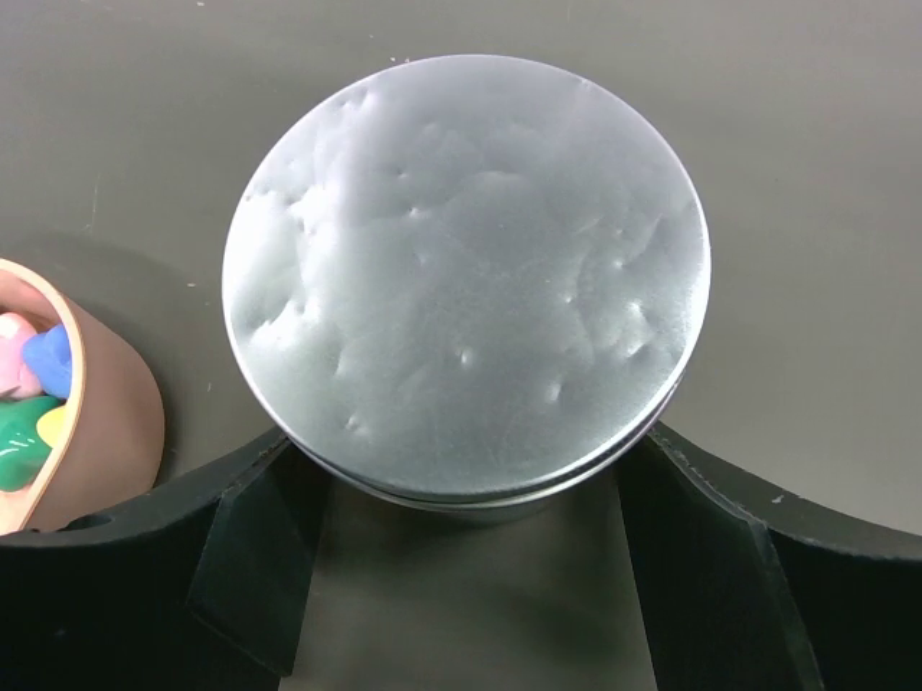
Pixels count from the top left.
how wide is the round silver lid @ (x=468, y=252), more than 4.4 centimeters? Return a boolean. true
